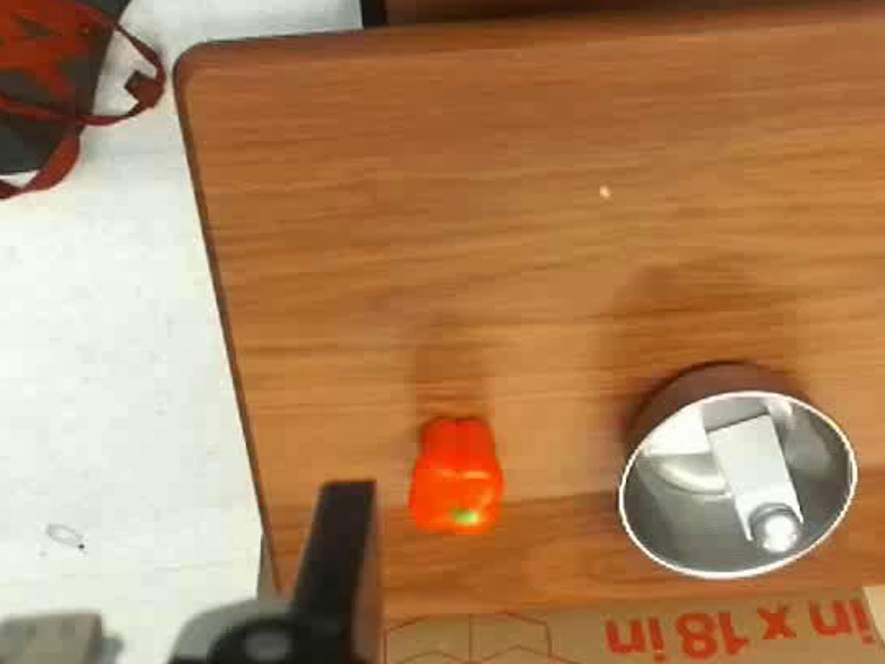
[request] Quick check: width of the orange-red pepper (millimetres)?
[reply] 44 mm
[request] Report the depth value at the orange-red pepper. In millimetres, please.
[reply] 588 mm
